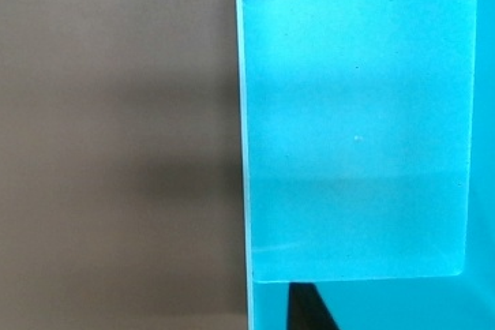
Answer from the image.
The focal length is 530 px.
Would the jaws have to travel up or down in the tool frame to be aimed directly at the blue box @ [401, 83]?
up
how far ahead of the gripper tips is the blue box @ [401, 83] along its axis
34.5 cm
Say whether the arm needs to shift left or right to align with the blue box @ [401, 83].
right
